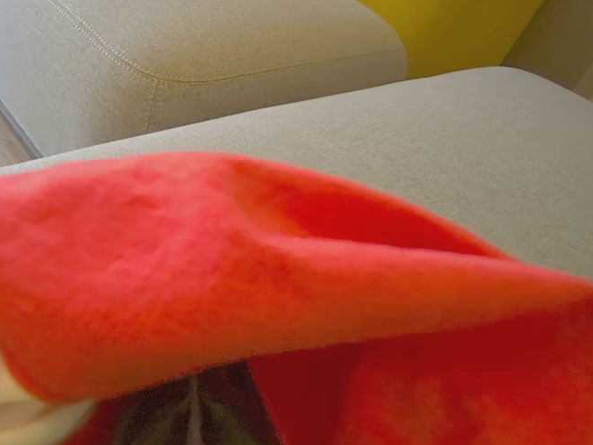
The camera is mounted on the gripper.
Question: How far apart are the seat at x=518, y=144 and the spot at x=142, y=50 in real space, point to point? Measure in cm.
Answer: About 44.7 cm.

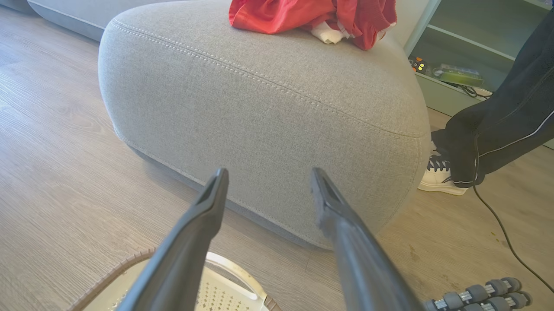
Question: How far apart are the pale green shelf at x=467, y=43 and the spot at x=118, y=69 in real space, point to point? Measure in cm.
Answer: About 172.2 cm.

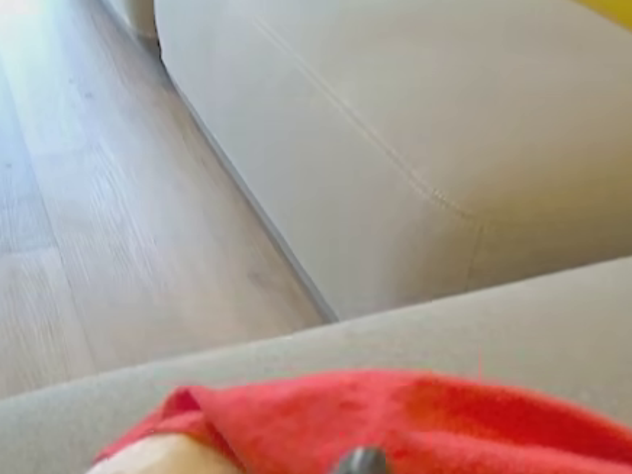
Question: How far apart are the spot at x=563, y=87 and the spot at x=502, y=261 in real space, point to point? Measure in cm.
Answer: About 26.8 cm.

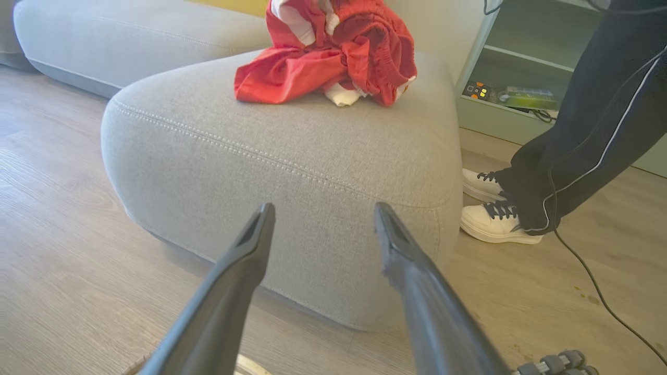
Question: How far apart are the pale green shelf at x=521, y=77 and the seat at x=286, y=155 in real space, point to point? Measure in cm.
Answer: About 158.0 cm.

